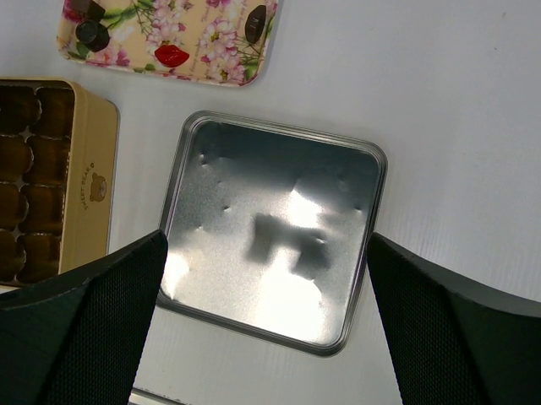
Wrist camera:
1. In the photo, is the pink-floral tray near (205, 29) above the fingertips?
Yes.
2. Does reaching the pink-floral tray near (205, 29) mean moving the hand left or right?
In the photo, the pink-floral tray near (205, 29) is found to the left of the gripper.
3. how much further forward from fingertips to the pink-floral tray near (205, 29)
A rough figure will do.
The approach-axis offset between the TCP and the pink-floral tray near (205, 29) is 0.24 m.
